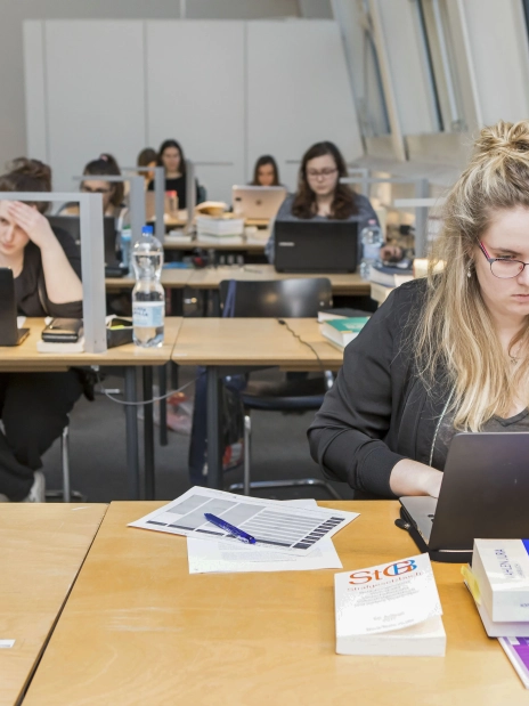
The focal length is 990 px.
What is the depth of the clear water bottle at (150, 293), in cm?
317.8
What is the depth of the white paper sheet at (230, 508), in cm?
156.2
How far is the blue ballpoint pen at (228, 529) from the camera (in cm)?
150.5
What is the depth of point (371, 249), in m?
4.949
